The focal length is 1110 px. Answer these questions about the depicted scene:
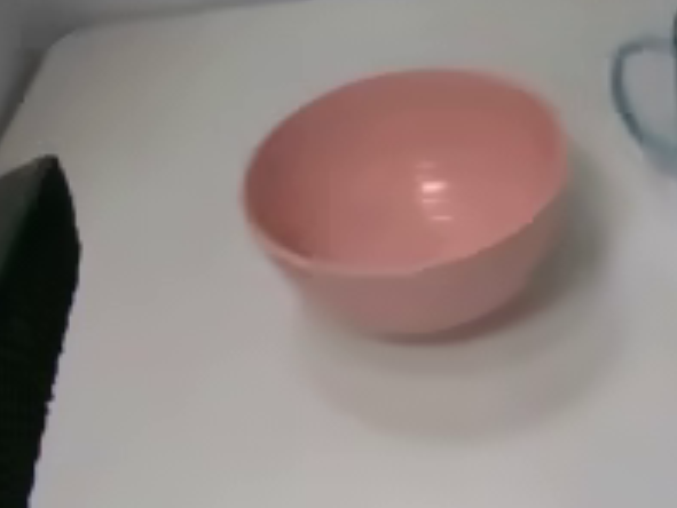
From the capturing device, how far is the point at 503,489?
17.07 inches

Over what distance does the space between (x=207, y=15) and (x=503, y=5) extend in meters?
0.211

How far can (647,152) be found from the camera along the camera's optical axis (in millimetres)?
572

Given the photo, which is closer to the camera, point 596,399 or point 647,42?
point 596,399

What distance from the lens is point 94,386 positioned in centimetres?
52.6

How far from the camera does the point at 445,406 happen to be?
1.548 feet

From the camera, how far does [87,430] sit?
0.505m

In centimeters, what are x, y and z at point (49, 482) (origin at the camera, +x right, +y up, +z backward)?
(-12.3, -9.8, -48.5)

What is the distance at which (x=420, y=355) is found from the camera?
49.8 centimetres

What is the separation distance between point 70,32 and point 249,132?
233 millimetres

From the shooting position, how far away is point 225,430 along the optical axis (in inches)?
19.19

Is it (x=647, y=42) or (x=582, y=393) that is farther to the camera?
(x=647, y=42)

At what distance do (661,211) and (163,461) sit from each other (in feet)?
0.867

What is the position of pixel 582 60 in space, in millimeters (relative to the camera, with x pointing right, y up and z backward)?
(146, 116, -653)

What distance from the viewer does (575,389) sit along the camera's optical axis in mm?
465

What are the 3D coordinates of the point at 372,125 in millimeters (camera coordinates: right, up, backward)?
(18, 65, -558)

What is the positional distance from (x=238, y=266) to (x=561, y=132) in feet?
0.600

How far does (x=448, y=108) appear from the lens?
549mm

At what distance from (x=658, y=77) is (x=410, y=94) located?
0.165 metres

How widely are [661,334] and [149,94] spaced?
1.260ft
